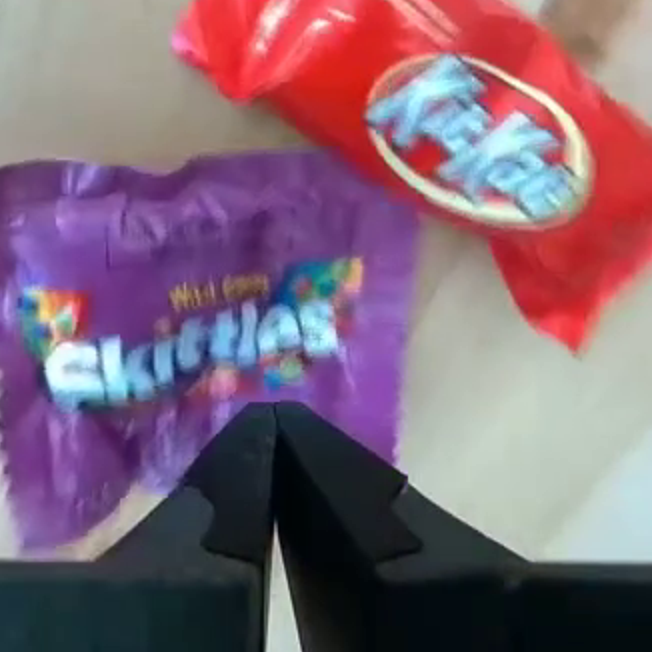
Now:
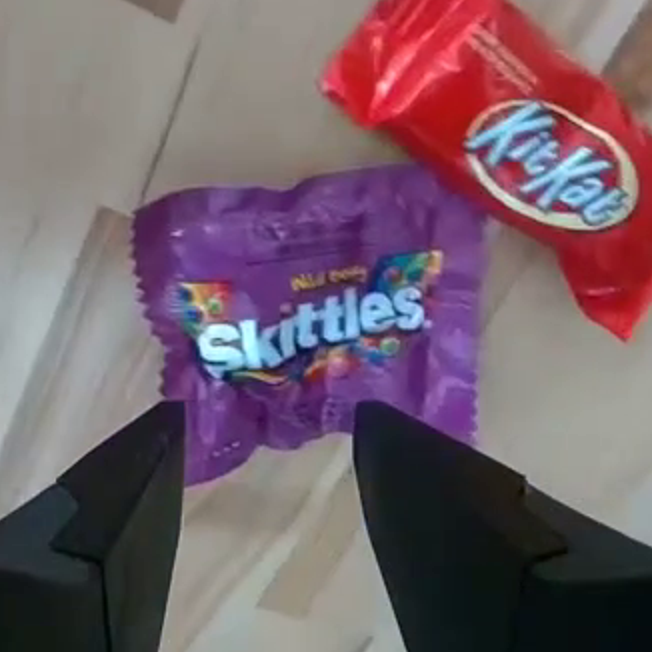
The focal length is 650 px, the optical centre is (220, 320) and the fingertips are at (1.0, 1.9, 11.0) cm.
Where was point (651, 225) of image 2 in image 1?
[604, 210]
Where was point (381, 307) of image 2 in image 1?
[284, 323]
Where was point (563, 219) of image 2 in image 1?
[495, 208]
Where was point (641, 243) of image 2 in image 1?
[592, 233]
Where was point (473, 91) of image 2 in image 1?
[371, 44]
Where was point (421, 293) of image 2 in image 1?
[335, 309]
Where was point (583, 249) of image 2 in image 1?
[521, 242]
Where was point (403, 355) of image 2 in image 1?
[309, 378]
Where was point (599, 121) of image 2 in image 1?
[537, 79]
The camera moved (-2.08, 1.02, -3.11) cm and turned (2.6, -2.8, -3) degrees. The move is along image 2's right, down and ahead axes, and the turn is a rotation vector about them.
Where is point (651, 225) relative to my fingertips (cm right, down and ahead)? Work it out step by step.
Same point in image 1: (604, 210)
Lens distortion: small
Corrected for the turn = (604, 210) rotated by (-2.6, 2.8, 3) degrees = (650, 259)
Shift in y = 259 − 225 = 34 px
Pixels from centre = 259 − 320 = -61 px
Depth = (focal length × move down − pixels from centre × move ahead) / shift = (650 × 1.02 − (-61) × (-3.11)) / 34 = (663 − 189.71) / 34 = 473.29 / 34 = 13.9 cm
Right of the camera = (x − centre x) × depth / focal length = (651 − 220) × 13.9 / 650 = 9.2 cm
Down from the camera = (y − centre y) × depth / focal length = (225 − 320) × 13.9 / 650 = -2.0 cm
Offset = (right, down, depth) − fingertips = (9.2, -2.0, 13.9) − (1.0, 1.9, 11.0) = (8.2, -3.9, 2.9) cm
Between the fingers? no
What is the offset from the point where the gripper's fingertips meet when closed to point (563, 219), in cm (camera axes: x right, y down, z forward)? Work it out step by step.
Same point in image 1: (495, 208)
Lens distortion: small
Corrected for the turn = (495, 208) rotated by (-2.6, 2.8, 3) degrees = (536, 252)
Shift in y = 252 − 219 = 33 px
Pixels from centre = 252 − 320 = -68 px
Depth = (focal length × move down − pixels from centre × move ahead) / shift = (650 × 1.02 − (-68) × (-3.11)) / 33 = (663 − 211.48) / 33 = 451.52 / 33 = 13.7 cm
Right of the camera = (x − centre x) × depth / focal length = (563 − 220) × 13.7 / 650 = 7.2 cm
Down from the camera = (y − centre y) × depth / focal length = (219 − 320) × 13.7 / 650 = -2.1 cm
Offset = (right, down, depth) − fingertips = (7.2, -2.1, 13.7) − (1.0, 1.9, 11.0) = (6.2, -4.0, 2.7) cm
Between the fingers? no
